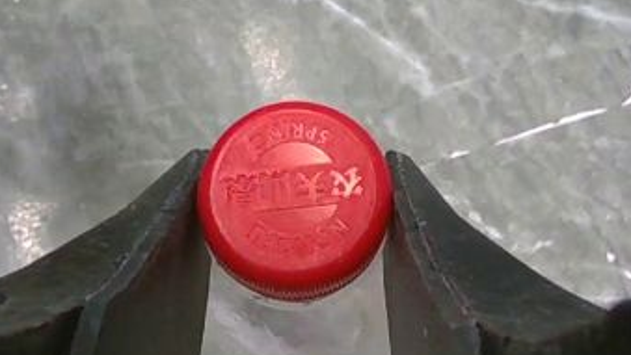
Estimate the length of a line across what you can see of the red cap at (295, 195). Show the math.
Real span ~ 3.5 cm
Endpoints: (295, 103), (295, 300)
Span in pixels = 300 - 103 = 197 px
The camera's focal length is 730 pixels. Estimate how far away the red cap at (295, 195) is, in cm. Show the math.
Distance = focal length * real span / span in pixels = 730 * 3.5 / 197 = 13.0 cm
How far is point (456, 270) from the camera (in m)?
0.086
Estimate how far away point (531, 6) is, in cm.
39.7
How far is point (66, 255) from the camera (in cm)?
9.2
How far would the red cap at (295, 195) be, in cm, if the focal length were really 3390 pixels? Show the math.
Distance = focal length * real span / span in pixels = 3390 * 3.5 / 197 = 60.2 cm
